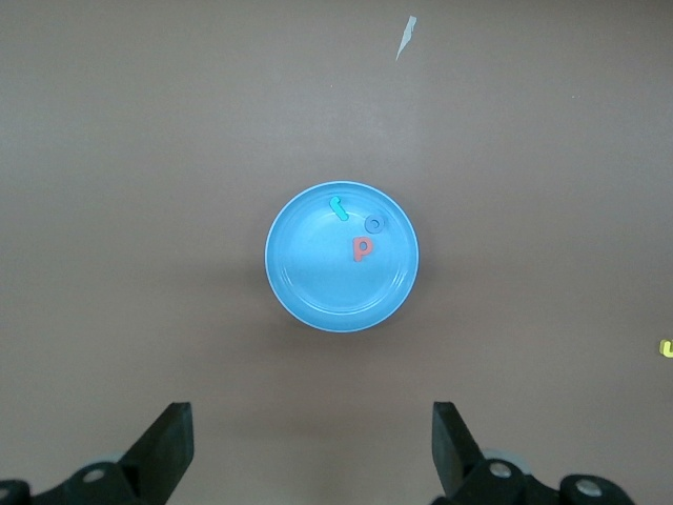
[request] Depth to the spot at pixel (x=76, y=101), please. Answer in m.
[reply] approx. 0.514 meters
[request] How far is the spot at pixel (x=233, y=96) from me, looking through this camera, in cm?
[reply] approx. 51.4 centimeters
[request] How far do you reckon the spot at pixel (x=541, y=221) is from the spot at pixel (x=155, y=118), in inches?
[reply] approx. 20.6 inches
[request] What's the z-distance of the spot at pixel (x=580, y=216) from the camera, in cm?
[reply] approx. 54.4 centimeters
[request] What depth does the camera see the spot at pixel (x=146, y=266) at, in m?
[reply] approx. 0.550 meters
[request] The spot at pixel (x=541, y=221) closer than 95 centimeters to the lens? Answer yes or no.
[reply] yes
